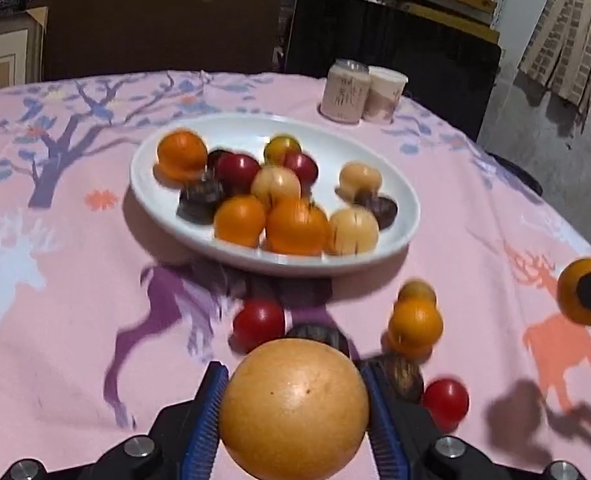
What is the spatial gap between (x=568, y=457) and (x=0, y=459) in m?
0.34

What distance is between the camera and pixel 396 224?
33.4 cm

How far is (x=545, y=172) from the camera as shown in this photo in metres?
1.46

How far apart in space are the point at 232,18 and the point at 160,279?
4.163 feet

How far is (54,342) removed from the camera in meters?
0.20

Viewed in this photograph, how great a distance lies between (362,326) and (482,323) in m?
0.10

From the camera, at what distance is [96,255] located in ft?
0.86

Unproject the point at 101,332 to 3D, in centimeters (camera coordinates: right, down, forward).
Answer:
(-11.8, 5.4, 21.3)

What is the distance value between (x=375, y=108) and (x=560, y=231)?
1.107 feet

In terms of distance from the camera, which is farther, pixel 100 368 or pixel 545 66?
pixel 545 66

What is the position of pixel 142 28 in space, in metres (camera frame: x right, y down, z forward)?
(-0.512, -0.733, 1.132)

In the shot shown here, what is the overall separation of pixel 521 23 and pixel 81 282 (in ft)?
6.54

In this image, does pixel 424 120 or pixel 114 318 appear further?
pixel 424 120

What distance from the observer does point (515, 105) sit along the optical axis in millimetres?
1563

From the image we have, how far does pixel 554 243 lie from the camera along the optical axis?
41.0cm

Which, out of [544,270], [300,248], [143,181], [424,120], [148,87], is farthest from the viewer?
[424,120]

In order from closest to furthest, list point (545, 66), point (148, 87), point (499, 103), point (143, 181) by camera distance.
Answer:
point (143, 181) < point (148, 87) < point (545, 66) < point (499, 103)

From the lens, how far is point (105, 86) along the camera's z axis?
1.788 ft

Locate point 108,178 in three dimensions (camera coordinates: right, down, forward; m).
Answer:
(-0.177, -0.062, 0.343)

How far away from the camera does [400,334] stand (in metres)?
0.24

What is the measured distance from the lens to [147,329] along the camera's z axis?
0.22 m

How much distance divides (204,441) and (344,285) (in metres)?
0.21

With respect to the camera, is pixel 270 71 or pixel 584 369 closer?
pixel 584 369
